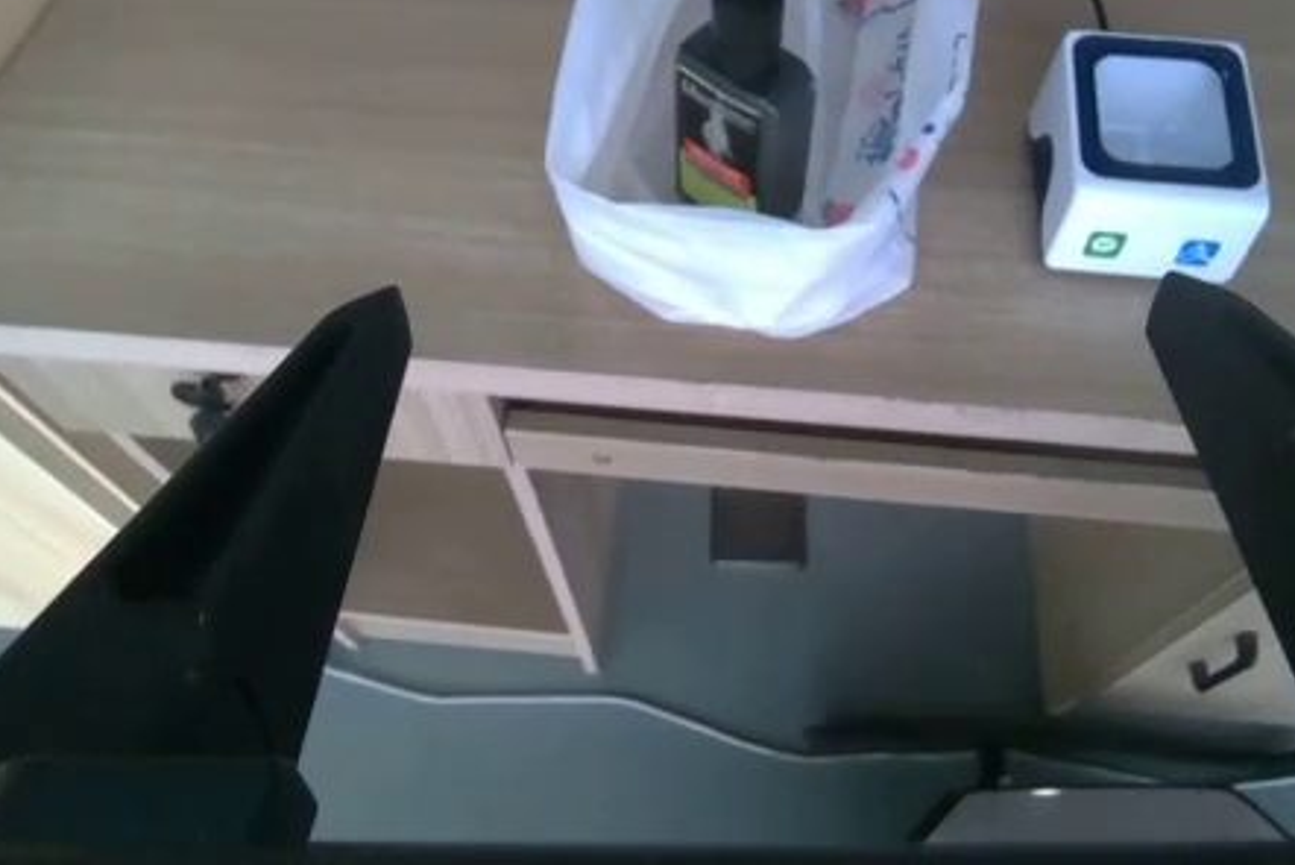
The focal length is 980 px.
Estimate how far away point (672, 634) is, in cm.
107.4
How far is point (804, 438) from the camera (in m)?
0.53
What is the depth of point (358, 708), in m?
1.04
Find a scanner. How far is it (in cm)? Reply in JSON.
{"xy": [1158, 156], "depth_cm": 44.4}
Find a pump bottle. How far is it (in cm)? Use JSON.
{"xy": [739, 98], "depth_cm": 41.3}
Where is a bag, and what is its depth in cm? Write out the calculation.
Location: (757, 250)
Opposite edges: (567, 30), (967, 89)
Apparent size = √((967 - 567)² + (89 - 30)²) = 404 px
Actual size ≈ 17.3 cm
Distance = focal length × actual size / apparent size = 980 × 17.3 / 404 = 42.0 cm
